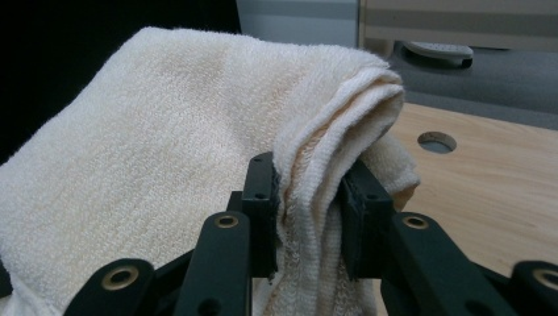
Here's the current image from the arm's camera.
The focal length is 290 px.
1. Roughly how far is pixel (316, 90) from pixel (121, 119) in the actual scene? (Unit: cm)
~7.4 centimetres
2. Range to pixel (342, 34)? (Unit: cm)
139.8 centimetres.
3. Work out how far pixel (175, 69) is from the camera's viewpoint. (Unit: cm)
The camera is 11.2 centimetres from pixel (175, 69).
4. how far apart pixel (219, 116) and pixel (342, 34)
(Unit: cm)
My estimate is 146.2 centimetres.
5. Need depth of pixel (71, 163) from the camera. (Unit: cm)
That's 10.1 centimetres.
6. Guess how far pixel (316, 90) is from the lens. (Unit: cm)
Somewhere near 8.3 centimetres.
